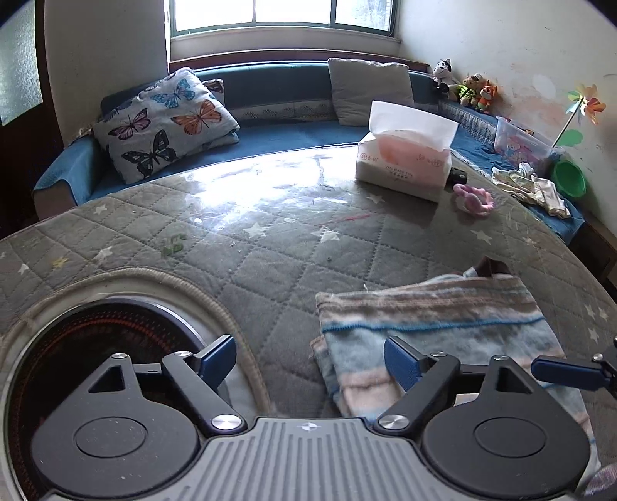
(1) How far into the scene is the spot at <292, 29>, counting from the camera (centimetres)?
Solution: 171 centimetres.
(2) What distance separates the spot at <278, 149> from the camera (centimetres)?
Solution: 124 centimetres.
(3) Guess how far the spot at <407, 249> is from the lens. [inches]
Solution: 11 inches.
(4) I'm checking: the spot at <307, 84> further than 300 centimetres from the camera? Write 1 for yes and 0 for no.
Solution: 0
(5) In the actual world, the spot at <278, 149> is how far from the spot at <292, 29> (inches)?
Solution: 58 inches.
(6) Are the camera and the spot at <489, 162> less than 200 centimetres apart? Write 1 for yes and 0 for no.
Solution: 1
